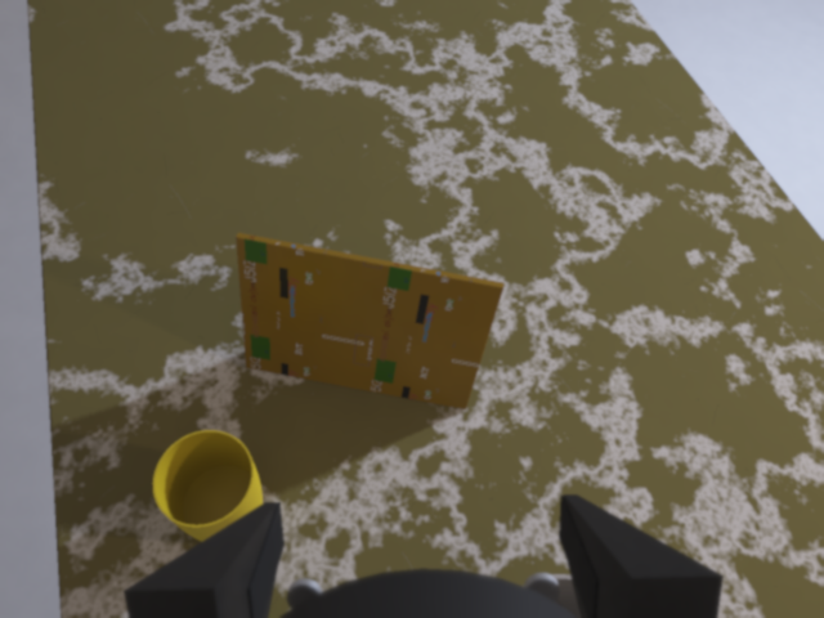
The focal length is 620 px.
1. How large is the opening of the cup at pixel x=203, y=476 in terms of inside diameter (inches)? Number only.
2.1
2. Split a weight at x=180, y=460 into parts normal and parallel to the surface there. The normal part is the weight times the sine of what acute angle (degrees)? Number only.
1
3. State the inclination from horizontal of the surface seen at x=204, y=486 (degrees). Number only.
0
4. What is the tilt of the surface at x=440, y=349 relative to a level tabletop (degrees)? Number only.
74
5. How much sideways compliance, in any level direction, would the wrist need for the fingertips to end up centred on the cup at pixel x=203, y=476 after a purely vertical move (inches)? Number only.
4.9
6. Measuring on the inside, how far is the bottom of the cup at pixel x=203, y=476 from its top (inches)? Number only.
2.4
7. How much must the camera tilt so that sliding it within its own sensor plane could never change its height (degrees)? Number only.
31
